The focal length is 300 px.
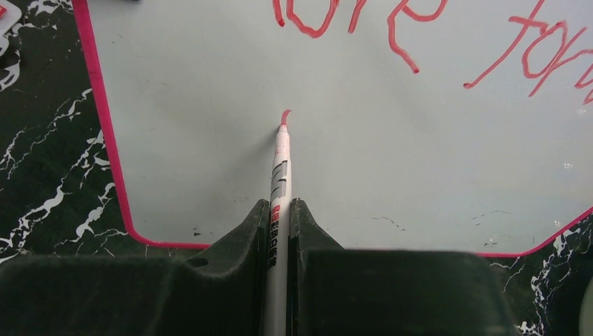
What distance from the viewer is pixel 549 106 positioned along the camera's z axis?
0.654 ft

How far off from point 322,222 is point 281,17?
169 millimetres

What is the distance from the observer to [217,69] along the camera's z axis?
164mm

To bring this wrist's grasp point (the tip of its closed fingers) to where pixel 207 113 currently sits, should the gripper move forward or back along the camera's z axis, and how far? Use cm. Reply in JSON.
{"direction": "forward", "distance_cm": 3.0}

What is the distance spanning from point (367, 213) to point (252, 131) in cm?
13.0

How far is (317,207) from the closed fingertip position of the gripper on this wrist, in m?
0.105

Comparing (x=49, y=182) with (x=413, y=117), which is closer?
(x=413, y=117)

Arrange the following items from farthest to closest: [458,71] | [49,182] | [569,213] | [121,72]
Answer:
1. [569,213]
2. [49,182]
3. [458,71]
4. [121,72]

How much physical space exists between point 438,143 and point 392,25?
3.82 inches

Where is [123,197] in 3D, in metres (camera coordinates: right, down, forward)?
(-0.122, 0.018, 0.212)

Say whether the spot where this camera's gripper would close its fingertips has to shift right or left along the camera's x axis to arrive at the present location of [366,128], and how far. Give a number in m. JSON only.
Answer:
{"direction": "right", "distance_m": 0.054}

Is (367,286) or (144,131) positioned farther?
(144,131)

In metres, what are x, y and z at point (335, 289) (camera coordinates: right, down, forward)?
(0.004, 0.013, 0.033)

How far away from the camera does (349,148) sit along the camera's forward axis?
0.698ft

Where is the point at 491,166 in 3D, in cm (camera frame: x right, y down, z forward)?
(15.4, -0.3, 23.8)

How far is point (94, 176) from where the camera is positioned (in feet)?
0.875

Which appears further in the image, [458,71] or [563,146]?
[563,146]

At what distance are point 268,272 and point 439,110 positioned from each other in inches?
6.17

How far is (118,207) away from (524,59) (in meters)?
0.322

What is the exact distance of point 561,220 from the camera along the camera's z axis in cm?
29.7

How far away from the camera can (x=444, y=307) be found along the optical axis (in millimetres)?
30

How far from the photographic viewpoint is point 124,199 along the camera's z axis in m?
0.214

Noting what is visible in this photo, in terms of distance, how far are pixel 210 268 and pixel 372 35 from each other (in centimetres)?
14.4

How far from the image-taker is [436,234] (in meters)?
0.291

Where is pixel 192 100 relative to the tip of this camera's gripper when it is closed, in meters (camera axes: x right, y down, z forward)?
(-0.052, -0.058, 0.024)

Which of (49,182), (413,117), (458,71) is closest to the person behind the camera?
(458,71)

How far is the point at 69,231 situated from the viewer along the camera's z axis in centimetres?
25.6
